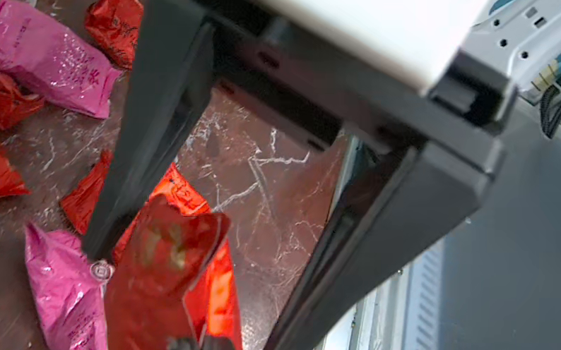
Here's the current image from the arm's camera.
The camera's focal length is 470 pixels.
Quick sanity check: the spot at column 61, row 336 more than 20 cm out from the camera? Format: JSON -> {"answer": true}
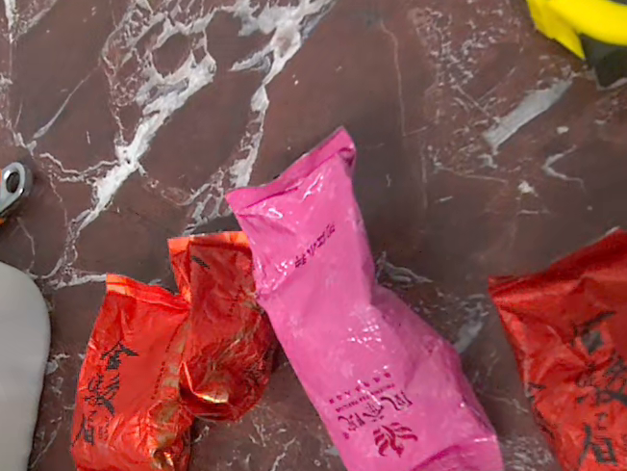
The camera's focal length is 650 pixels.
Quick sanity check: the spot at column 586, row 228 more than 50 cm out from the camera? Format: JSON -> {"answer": false}
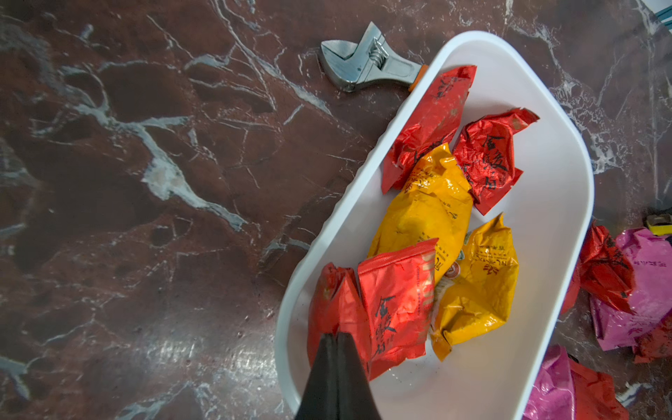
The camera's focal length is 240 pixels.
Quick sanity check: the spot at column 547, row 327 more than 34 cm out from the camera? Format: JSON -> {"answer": false}
